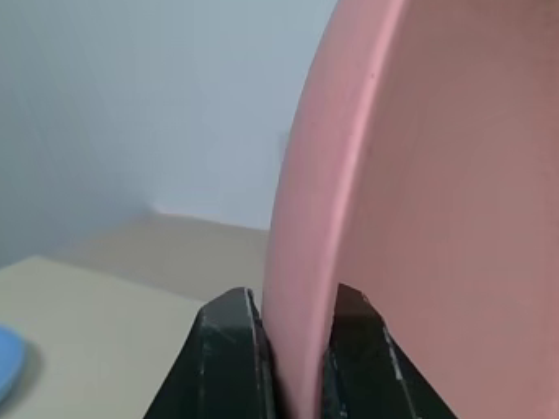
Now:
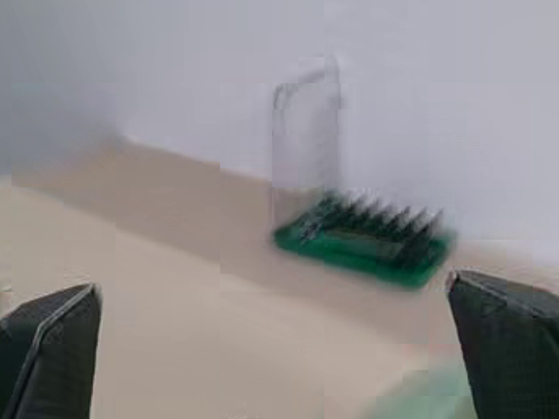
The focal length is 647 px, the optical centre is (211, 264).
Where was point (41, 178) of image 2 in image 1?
[75, 254]
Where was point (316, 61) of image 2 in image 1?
hidden
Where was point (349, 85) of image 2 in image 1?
hidden
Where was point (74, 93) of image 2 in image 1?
[100, 175]
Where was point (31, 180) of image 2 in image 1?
[66, 256]
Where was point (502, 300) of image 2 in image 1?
on the gripper
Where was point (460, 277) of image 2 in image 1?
on the gripper
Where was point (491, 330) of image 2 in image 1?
on the gripper
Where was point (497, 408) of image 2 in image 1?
on the gripper
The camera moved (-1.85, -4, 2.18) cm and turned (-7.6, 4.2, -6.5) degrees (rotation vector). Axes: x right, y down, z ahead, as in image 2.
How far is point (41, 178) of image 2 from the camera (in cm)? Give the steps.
Same point in image 1: (75, 254)
Lens distortion: small
Without the rotation = (75, 254) rotated by (7.6, -4.2, 6.5) degrees = (30, 148)
Parallax in y = 148 - 178 = -30 px
Pixels from centre = 148 - 264 = -116 px
Depth = (focal length · move down - pixels from centre · move ahead) / parallax = (647 · (-4) - (-116) · 2.18) / (-30) = (-2588 - (-252.88)) / (-30) = -2335.12 / (-30) = 77.8 cm
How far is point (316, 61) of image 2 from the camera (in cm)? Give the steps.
Same point in image 1: hidden, so can't triangulate
Depth ≈ 64.3 cm
